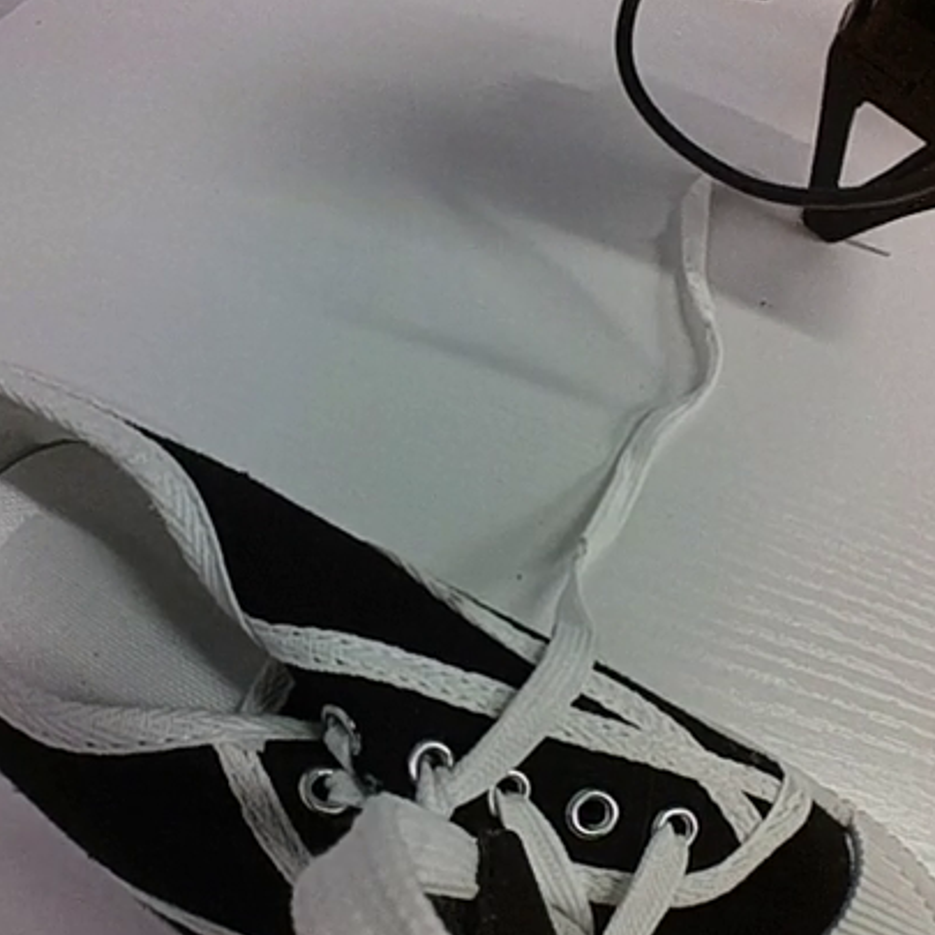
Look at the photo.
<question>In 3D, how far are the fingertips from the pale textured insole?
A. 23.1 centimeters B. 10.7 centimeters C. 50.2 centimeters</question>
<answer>B. 10.7 centimeters</answer>
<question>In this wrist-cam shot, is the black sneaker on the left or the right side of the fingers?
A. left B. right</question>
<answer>A. left</answer>
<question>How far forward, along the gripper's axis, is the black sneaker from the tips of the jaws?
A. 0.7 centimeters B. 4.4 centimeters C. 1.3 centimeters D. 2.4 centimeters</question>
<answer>D. 2.4 centimeters</answer>
